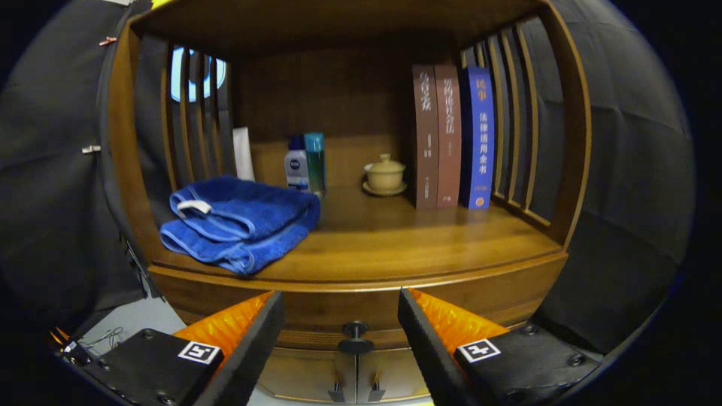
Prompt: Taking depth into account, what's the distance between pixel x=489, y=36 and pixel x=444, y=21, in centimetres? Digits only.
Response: 10.0

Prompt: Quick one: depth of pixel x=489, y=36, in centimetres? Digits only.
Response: 29.9

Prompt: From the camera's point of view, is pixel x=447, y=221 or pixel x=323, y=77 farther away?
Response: pixel x=323, y=77

